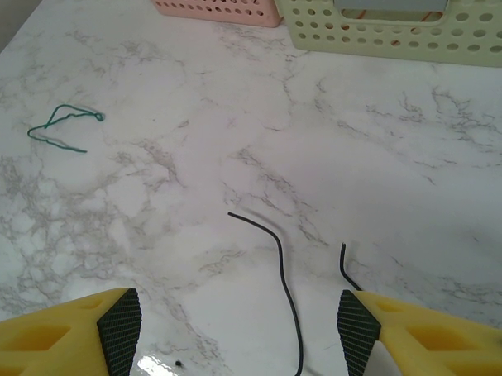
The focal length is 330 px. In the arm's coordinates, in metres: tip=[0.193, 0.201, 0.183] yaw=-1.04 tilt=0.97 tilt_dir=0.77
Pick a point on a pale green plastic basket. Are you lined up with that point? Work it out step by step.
Pale green plastic basket: pixel (462, 33)
Going straight down, the gripper lands at: (317, 330)
Offset right in the image ≈ 0.139 m
Offset up in the image ≈ 0.205 m
Image right, in the arm's axes = (cos(yaw), sin(yaw)) = (cos(-1.04), sin(-1.04)) = (0.506, -0.862)
Image up, in the arm's axes = (-sin(yaw), cos(yaw)) = (0.862, 0.506)
Move = offset right · image right + offset up · image up = 0.139 · (0.506, -0.862) + 0.205 · (0.862, 0.506) = (0.247, -0.016) m
Target = tip + move = (0.193, 0.201) + (0.247, -0.016) = (0.440, 0.185) m
Length of the move = √(0.247² + (-0.016)²) = 0.248 m
Lined up (within 0.02 m)? 0.248 ≥ 0.02, so no
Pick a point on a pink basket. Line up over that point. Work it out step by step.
Pink basket: pixel (223, 0)
Going straight down, the gripper lands at: (317, 330)
Offset right in the image ≈ -0.063 m
Offset up in the image ≈ 0.343 m
Image right, in the arm's axes = (cos(yaw), sin(yaw)) = (cos(-1.04), sin(-1.04)) = (0.506, -0.862)
Image up, in the arm's axes = (-sin(yaw), cos(yaw)) = (0.862, 0.506)
Move = offset right · image right + offset up · image up = -0.063 · (0.506, -0.862) + 0.343 · (0.862, 0.506) = (0.264, 0.228) m
Target = tip + move = (0.193, 0.201) + (0.264, 0.228) = (0.457, 0.429) m
Length of the move = √(0.264² + 0.228²) = 0.349 m
Lined up to begin with (within 0.02 m)? 0.349 ≥ 0.02, so no
